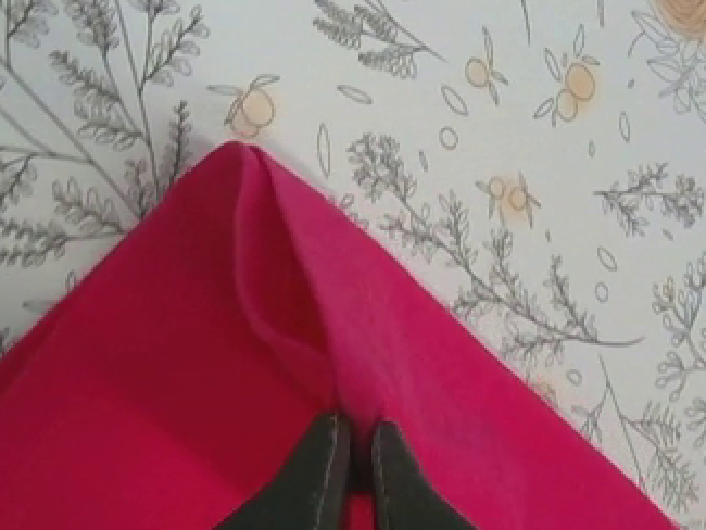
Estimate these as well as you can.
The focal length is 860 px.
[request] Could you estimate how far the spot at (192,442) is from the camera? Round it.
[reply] around 21 centimetres
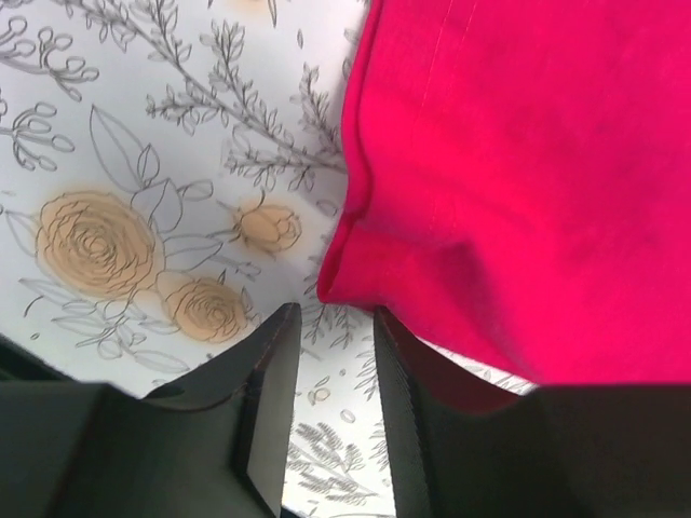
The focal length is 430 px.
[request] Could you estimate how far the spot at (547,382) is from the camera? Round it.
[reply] around 17 centimetres
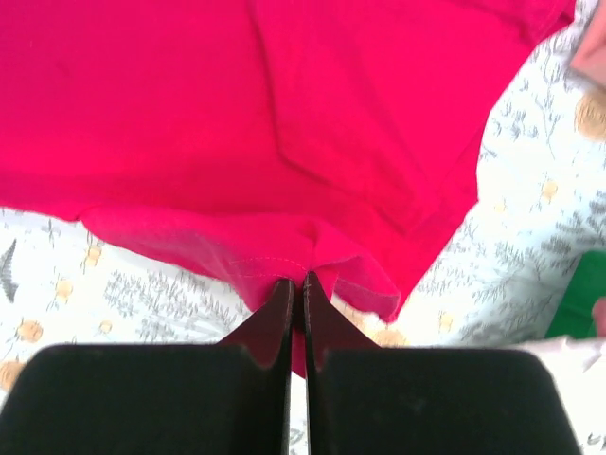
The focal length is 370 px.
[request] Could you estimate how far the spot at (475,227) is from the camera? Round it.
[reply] around 29 centimetres
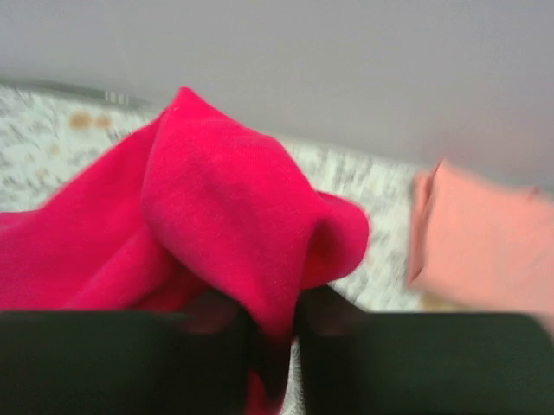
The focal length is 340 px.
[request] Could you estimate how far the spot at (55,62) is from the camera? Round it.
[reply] around 57 centimetres
